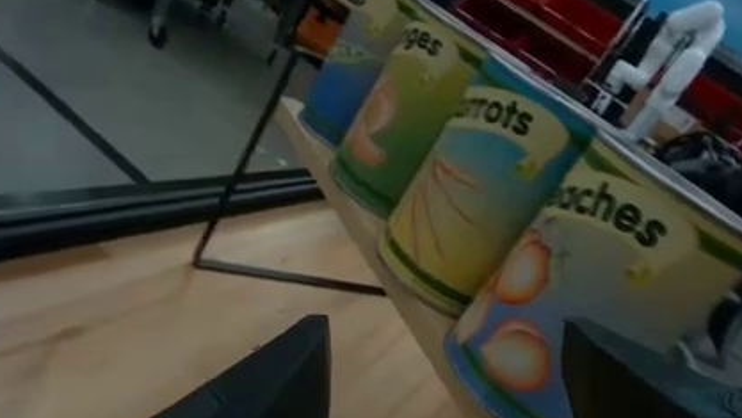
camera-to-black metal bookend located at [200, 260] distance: 440 mm.
